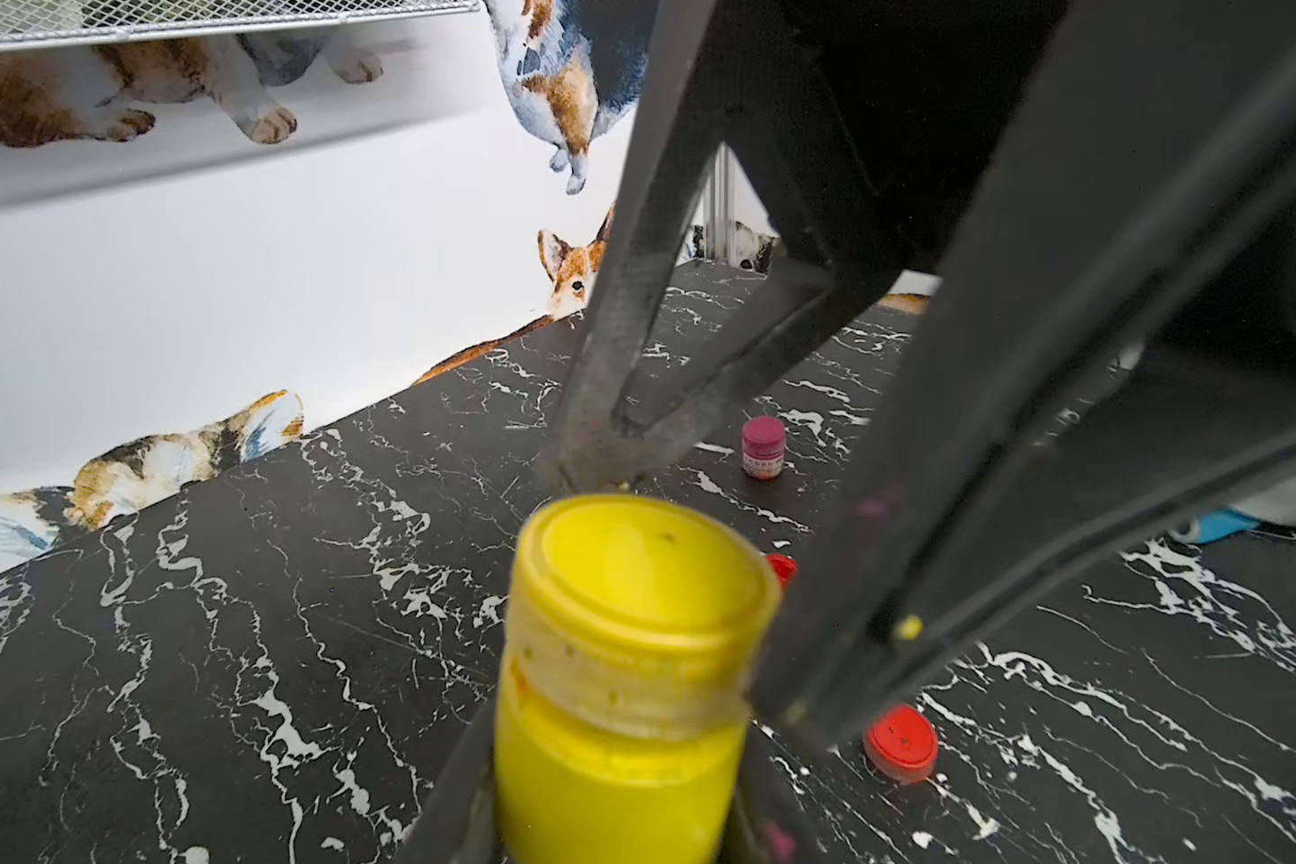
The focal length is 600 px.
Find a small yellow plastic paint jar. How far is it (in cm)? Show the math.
Pixel: (645, 595)
Endpoints: (501, 676), (744, 733)
Size in the image = √((744 - 501)² + (733 - 676)²) = 250 px
Real size ≈ 3.0 cm
Distance = focal length · real size / size in the image = 600 · 3.0 / 250 = 7.2 cm
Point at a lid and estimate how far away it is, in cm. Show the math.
Pixel: (900, 744)
Endpoints: (881, 770), (929, 722)
Size in the image = √((929 - 881)² + (770 - 722)²) = 68 px
Real size ≈ 3.4 cm
Distance = focal length · real size / size in the image = 600 · 3.4 / 68 = 30.0 cm
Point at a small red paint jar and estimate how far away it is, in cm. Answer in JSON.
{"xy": [764, 458], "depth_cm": 46.9}
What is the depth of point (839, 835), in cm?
27.4
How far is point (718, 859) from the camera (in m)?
0.082
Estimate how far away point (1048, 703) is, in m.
0.315
